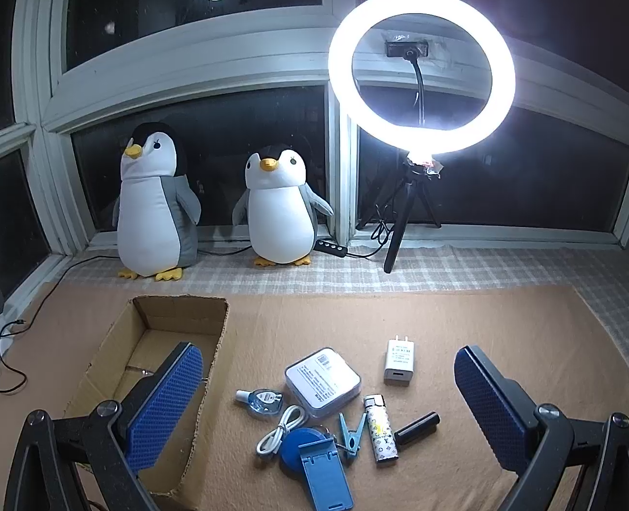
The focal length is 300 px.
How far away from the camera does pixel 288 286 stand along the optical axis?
0.507m

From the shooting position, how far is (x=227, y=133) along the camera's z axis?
0.547 metres

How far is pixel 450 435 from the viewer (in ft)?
0.861

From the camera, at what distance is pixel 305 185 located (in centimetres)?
51.2

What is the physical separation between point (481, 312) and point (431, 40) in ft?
1.478

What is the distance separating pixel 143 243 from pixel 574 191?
1.005m

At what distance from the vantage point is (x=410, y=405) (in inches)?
11.93

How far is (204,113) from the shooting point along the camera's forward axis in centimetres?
52.3

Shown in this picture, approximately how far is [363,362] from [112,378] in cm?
34.1

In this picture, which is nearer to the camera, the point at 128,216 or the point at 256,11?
the point at 256,11

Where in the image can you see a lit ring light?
(423, 72)

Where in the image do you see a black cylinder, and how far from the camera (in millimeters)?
(417, 427), 266 millimeters

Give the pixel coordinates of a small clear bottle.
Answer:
(264,400)

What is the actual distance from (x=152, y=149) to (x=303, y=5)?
14.28 inches

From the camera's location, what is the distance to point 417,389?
322 millimetres

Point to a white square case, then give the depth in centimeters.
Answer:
(323, 383), 31.4 centimeters

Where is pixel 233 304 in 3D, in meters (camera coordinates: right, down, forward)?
(-0.130, 0.078, 0.466)

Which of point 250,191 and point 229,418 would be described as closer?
point 229,418

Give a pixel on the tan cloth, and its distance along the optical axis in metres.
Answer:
[472,325], 0.400 metres

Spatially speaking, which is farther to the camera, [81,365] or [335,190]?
[335,190]

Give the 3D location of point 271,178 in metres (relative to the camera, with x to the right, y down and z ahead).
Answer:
(-0.070, -0.125, 0.478)

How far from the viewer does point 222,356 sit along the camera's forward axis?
0.320 m

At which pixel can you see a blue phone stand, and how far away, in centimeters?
(326, 476), 22.8 centimeters
